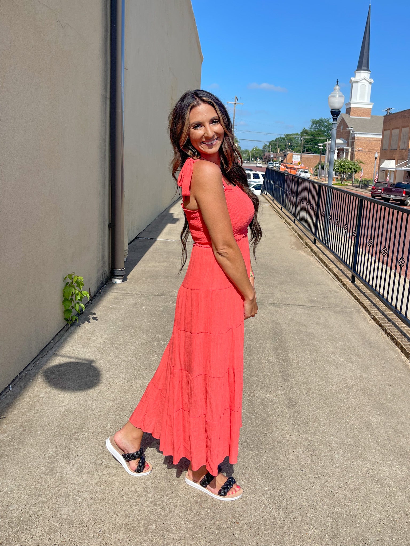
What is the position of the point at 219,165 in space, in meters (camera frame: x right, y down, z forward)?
(0.07, -0.51, 2.35)

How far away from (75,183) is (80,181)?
0.53 feet

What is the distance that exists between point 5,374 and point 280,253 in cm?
652

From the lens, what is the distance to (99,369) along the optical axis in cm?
374

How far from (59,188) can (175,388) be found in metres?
2.37

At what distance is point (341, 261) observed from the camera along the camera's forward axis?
24.2ft

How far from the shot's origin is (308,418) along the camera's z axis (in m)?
3.23

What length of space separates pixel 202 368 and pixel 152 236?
7686 millimetres

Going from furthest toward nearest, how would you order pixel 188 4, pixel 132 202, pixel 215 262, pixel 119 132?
pixel 188 4
pixel 132 202
pixel 119 132
pixel 215 262

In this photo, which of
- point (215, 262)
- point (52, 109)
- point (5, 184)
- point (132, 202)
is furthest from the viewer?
point (132, 202)

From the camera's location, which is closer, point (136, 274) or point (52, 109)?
point (52, 109)

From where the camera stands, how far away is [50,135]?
12.5 ft

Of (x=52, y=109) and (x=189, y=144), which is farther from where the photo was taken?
(x=52, y=109)

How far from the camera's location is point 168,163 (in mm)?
15109

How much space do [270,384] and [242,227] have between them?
1786 mm

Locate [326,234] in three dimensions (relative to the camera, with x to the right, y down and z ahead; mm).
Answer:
(2192, -703, 8930)

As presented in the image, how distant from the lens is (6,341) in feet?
10.4

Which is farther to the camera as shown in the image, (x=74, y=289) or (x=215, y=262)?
(x=74, y=289)

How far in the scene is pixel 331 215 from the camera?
8.37 metres

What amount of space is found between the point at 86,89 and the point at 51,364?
272 cm

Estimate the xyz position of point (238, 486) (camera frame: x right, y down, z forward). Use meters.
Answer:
(0.17, 1.07, 2.46)

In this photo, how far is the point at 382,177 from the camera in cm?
6025

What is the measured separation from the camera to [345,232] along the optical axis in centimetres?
735
